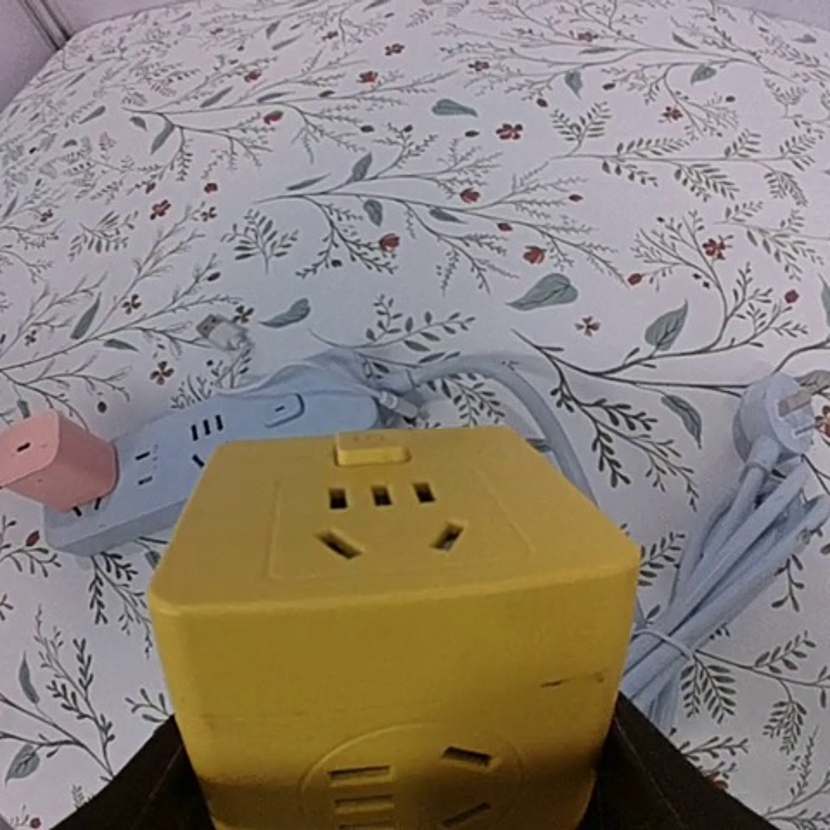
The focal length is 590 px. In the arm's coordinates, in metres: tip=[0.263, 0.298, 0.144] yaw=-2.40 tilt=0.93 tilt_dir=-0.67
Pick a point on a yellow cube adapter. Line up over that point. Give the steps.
Yellow cube adapter: at (395, 606)
Spot straight below the gripper: (403, 715)
Offset right in the image ≈ 0.009 m
Offset up in the image ≈ 0.013 m
Image right, in the arm's axes = (cos(yaw), sin(yaw)) = (cos(-2.40), sin(-2.40)) = (-0.737, -0.675)
Image up, in the arm's axes = (-sin(yaw), cos(yaw)) = (0.675, -0.737)
Move = offset right * image right + offset up * image up = 0.009 * (-0.737, -0.675) + 0.013 * (0.675, -0.737) = (0.002, -0.016) m
New position = tip + move = (0.263, 0.298) + (0.002, -0.016) = (0.265, 0.282) m
Length of the move = sqrt(0.002^2 + (-0.016)^2) = 0.016 m
Lined up to begin with (within 0.02 m)? 0.016 < 0.02, so yes
